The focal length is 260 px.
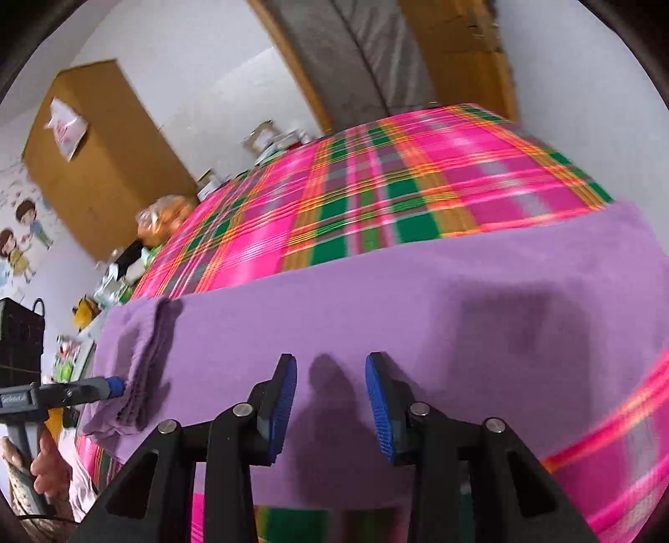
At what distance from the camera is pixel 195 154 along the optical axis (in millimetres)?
1380

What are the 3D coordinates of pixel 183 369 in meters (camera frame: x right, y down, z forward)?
(-0.124, 0.064, 0.180)

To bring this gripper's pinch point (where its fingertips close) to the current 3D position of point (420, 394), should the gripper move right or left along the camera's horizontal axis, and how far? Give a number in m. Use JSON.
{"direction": "right", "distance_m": 0.038}

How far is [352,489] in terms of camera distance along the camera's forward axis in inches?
3.36

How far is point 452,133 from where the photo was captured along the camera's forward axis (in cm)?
29.4

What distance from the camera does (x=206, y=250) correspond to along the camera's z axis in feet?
1.146

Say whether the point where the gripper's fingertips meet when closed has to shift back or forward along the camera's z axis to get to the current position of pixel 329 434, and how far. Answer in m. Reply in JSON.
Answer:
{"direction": "back", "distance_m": 0.024}

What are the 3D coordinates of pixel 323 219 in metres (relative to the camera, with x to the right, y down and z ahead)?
(-0.009, -0.075, 0.256)

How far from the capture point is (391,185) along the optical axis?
24.9 cm

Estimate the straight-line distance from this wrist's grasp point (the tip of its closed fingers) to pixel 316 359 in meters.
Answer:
0.013

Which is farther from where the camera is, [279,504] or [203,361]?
[203,361]

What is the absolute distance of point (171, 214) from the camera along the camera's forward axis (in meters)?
0.964

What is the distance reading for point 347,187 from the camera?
0.285m

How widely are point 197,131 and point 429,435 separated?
1.864 metres

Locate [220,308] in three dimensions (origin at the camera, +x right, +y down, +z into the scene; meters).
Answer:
(-0.095, 0.013, 0.204)

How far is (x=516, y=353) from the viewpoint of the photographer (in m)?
0.091

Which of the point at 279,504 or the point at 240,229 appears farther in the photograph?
the point at 240,229

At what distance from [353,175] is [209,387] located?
0.286 metres

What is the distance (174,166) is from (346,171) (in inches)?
63.69

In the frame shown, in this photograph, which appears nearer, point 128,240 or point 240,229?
point 240,229

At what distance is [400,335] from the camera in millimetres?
128

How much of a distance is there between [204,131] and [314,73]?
81.8 cm

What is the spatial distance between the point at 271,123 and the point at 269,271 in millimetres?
1475

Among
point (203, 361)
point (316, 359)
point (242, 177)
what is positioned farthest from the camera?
point (242, 177)

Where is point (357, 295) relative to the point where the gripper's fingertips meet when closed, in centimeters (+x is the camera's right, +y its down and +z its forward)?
(1.4, -3.5, 2.6)

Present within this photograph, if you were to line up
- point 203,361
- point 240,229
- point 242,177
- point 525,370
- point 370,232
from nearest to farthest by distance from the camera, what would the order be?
point 525,370, point 203,361, point 370,232, point 240,229, point 242,177

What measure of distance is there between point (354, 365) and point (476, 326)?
64 mm
